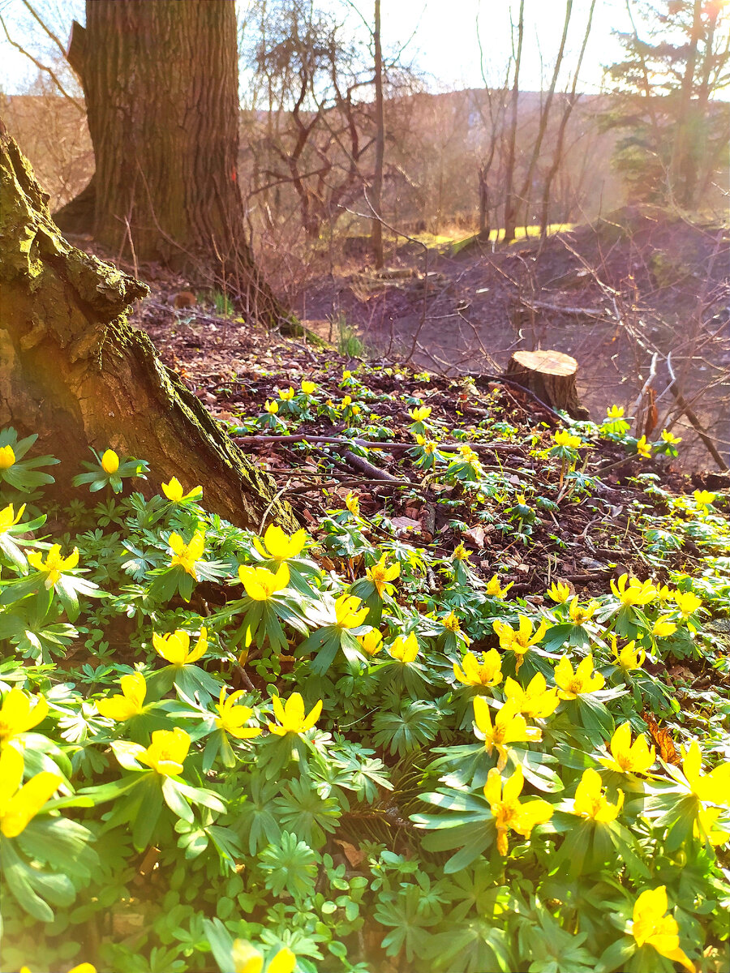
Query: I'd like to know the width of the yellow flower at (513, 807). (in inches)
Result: 1.0 inches
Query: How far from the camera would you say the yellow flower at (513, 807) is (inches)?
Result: 13.2 inches
